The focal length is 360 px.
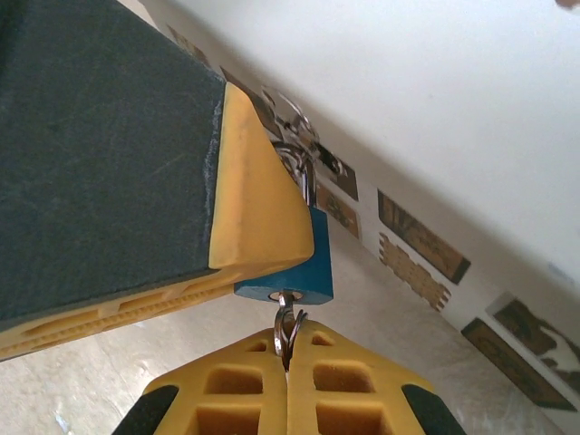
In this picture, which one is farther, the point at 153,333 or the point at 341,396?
the point at 153,333

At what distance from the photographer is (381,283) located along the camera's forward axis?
13.9cm

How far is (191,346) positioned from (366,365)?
3.76 inches

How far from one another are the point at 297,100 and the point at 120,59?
0.05m

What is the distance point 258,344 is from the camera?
0.08 metres

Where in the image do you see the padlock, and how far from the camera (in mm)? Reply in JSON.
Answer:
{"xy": [313, 263], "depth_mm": 87}

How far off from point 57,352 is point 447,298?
6.47 inches

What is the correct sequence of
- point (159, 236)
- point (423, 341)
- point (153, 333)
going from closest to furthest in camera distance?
1. point (159, 236)
2. point (423, 341)
3. point (153, 333)

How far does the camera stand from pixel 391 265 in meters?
0.13

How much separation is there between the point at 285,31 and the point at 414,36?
33mm

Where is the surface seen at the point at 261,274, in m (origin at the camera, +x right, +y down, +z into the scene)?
(-0.006, 0.012, 0.075)

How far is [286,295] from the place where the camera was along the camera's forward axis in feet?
0.28

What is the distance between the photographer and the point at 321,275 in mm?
88

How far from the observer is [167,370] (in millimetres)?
143

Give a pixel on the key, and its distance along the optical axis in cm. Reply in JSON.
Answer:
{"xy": [287, 323], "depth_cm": 8.5}

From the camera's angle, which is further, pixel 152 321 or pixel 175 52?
pixel 152 321

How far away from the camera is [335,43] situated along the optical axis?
0.09 meters

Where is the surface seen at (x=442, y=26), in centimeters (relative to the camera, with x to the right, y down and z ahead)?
(3.4, -4.1, 7.7)

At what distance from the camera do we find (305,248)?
0.08 m
